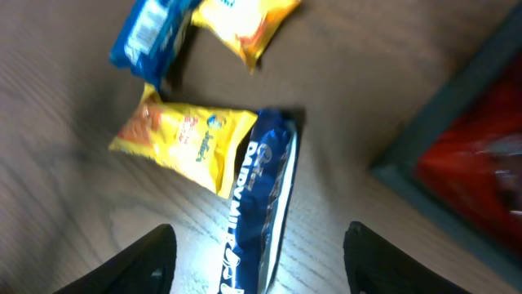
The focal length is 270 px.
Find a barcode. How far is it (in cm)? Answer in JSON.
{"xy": [148, 27], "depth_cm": 19.4}
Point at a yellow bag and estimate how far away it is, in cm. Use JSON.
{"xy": [188, 135], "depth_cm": 19.4}
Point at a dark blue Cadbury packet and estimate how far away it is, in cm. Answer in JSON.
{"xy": [265, 179], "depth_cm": 18.5}
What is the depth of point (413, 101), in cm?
18.1
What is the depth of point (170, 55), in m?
0.213
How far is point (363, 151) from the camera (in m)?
0.187
